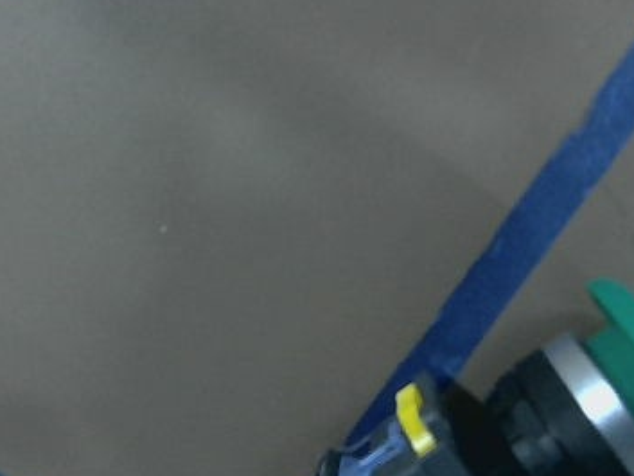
Measured point to point, the surface at column 369, row 236 and the surface at column 293, row 306 are 20 millimetres apart.
The distance between the lens and the surface at column 293, row 306 is 158 millimetres.
From where the picture was taken, the surface at column 70, row 354 is about 161 millimetres away.
The camera sees the surface at column 302, row 63 at a depth of 154 millimetres.
